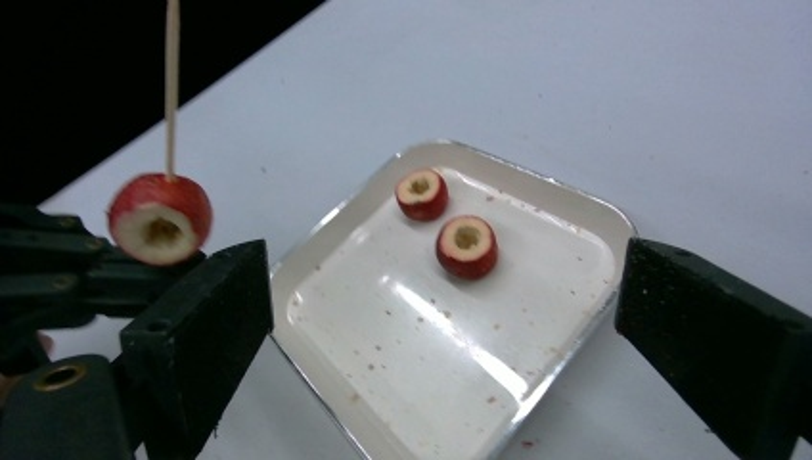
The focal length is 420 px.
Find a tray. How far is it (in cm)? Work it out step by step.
Location: (429, 355)
Edge pixels: (338, 422), (532, 173)
Size in the image = √((532 − 338)² + (422 − 173)²) = 316 px
True size ≈ 15.2 cm
Depth = focal length × true size ÷ size in the image = 420 × 15.2 ÷ 316 = 20.2 cm
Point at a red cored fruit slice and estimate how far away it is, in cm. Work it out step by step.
Location: (466, 238)
Edge pixels: (466, 215), (466, 278)
Size in the image = 278 − 215 = 63 px
True size ≈ 3.1 cm
Depth = focal length × true size ÷ size in the image = 420 × 3.1 ÷ 63 = 20.7 cm
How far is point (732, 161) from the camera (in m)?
0.203
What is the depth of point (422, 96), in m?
0.327
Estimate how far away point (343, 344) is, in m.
0.209
